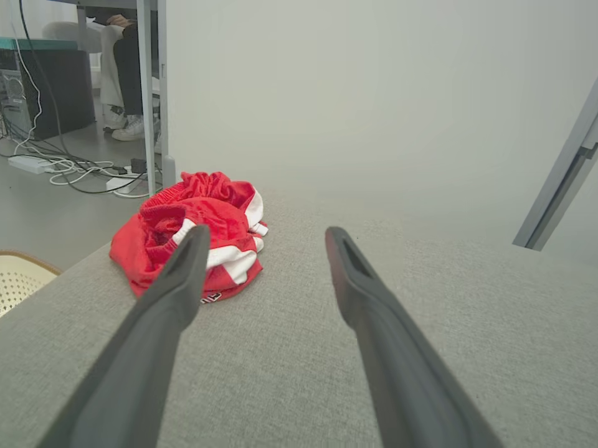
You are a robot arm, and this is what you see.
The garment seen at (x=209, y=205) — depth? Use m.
about 0.314 meters
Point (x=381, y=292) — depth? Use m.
about 0.078 meters
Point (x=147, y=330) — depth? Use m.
about 0.065 meters
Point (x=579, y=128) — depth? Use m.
about 0.613 meters
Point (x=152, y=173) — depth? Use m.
about 1.082 meters
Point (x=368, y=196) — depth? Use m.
about 0.804 meters
